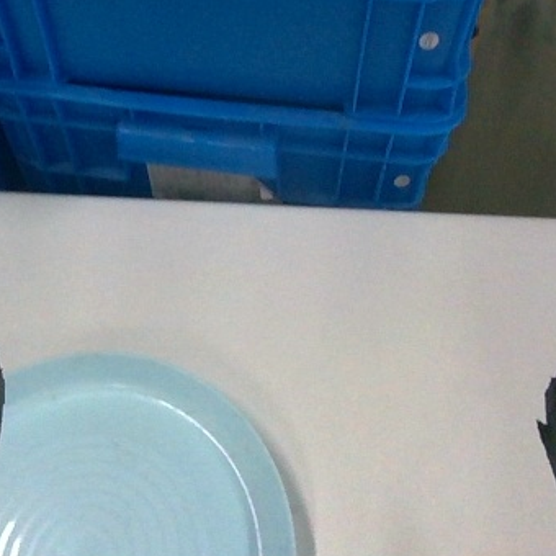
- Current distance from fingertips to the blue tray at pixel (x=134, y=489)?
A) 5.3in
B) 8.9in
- B) 8.9in
